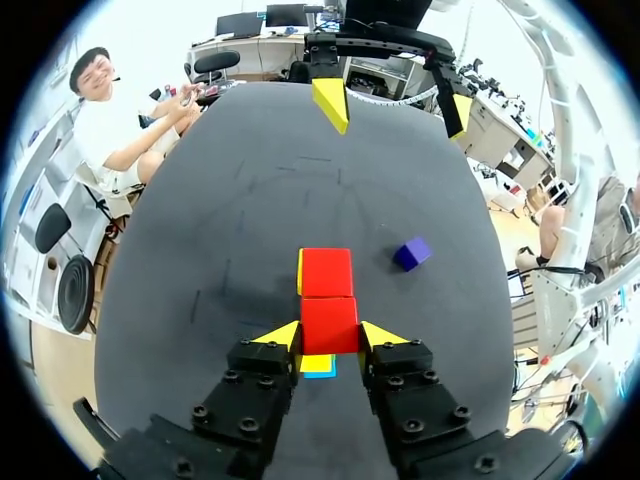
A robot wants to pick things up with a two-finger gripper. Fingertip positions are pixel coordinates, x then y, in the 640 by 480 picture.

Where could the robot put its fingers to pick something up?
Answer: [[392, 255], [426, 260]]

